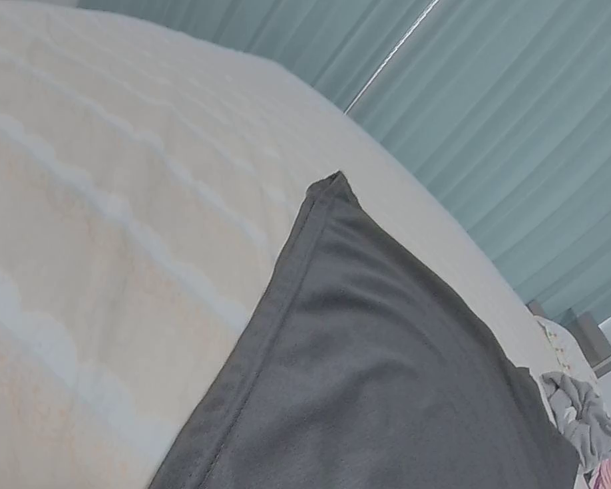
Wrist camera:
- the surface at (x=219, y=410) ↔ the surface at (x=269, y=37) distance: 181.1 cm
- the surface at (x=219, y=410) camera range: 12.0 cm
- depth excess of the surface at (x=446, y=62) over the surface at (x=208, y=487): 140.3 cm
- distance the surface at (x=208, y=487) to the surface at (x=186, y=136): 25.5 cm
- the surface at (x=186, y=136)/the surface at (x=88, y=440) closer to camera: the surface at (x=88, y=440)
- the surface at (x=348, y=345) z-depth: 20.7 cm
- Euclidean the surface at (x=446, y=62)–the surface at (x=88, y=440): 179.4 cm
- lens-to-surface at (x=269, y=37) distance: 159.8 cm
